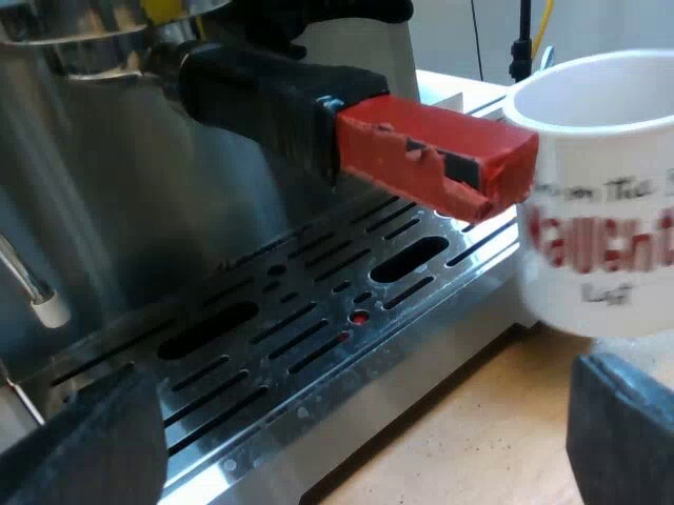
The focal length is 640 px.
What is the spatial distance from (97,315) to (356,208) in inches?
6.69

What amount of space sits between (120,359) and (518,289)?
206mm

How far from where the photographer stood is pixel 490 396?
1.105 ft

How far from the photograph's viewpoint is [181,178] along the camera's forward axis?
0.330 m

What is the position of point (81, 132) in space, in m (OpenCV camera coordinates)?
(-0.118, -0.061, 0.287)

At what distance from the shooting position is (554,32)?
1366 mm

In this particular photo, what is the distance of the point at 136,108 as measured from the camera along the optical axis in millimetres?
300

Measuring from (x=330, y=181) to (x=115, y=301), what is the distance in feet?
0.657

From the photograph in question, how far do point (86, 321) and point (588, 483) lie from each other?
0.268 metres

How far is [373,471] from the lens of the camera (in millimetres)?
304

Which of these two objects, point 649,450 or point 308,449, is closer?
point 649,450

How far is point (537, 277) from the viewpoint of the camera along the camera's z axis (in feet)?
0.967

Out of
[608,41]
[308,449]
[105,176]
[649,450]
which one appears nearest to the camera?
[649,450]

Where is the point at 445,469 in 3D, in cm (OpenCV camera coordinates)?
(4.7, 9.4, 30.1)

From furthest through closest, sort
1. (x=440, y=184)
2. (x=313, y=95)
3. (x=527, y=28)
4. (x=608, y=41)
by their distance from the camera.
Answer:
1. (x=608, y=41)
2. (x=527, y=28)
3. (x=313, y=95)
4. (x=440, y=184)

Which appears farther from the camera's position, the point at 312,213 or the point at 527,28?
the point at 527,28

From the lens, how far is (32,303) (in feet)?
0.964

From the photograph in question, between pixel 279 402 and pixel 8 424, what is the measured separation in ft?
0.397

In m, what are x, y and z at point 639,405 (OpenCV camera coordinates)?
(0.042, 0.020, 0.093)

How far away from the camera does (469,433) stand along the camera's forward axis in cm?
31.7

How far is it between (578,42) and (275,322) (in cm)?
124.3

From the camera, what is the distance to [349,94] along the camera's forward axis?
0.160 meters

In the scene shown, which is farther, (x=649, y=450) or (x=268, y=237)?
(x=268, y=237)
